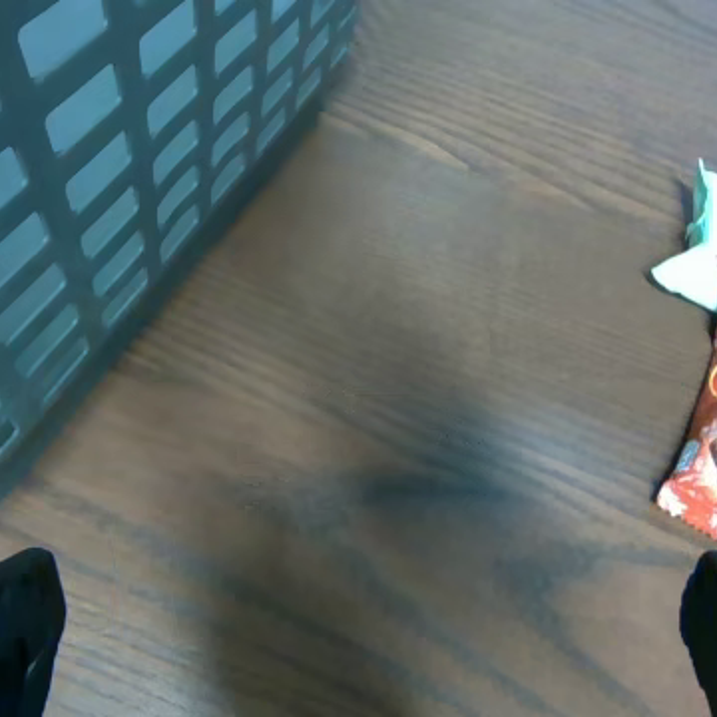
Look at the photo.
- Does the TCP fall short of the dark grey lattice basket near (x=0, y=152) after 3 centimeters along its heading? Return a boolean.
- true
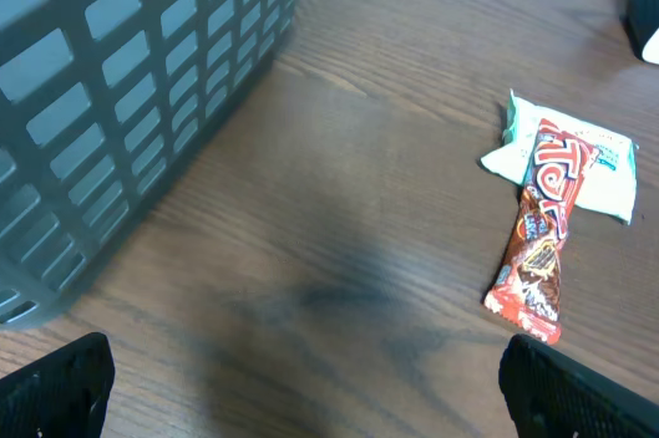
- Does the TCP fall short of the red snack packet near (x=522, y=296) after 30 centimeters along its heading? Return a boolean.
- false
